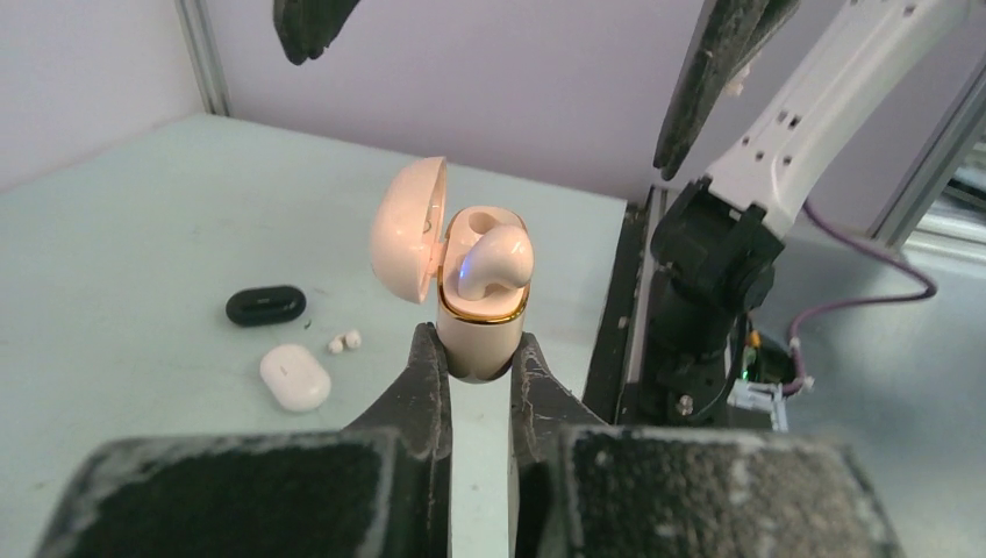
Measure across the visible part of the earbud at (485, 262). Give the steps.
Actual size ≈ 1.7 cm
Endpoints: (459, 270), (531, 250)
Size in pixels = √((531 - 459)² + (270 - 250)²) = 75 px
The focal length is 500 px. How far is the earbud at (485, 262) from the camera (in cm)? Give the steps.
Distance from the camera = focal length · actual size / size in pixels = 500 · 1.7 / 75 = 11.3 cm
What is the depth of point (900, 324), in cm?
50.9
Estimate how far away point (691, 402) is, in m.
0.40
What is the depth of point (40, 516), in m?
0.30
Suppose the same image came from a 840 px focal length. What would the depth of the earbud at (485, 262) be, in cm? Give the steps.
Distance from the camera = focal length · actual size / size in pixels = 840 · 1.7 / 75 = 19.0 cm
